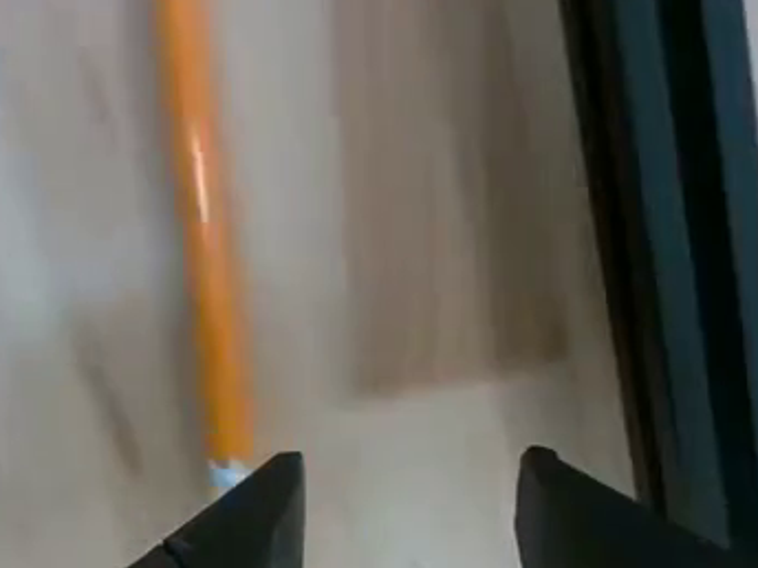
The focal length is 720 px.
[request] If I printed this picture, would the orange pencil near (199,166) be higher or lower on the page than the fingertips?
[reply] Higher
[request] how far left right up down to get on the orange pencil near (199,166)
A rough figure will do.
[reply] Left by 4 cm, up by 5 cm
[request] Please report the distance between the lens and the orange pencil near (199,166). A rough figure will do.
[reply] About 13 cm
